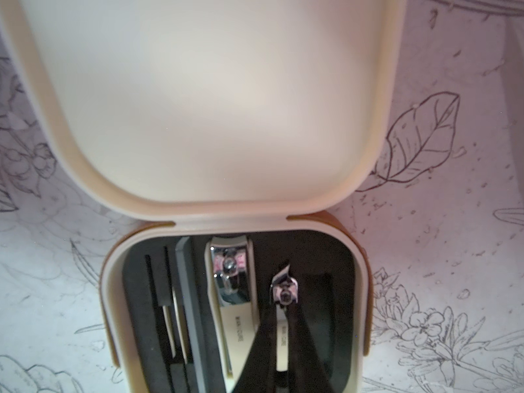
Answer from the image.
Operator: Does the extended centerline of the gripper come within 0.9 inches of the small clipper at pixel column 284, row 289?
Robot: yes
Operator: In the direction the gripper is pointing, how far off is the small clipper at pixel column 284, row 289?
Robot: roughly 0.2 inches
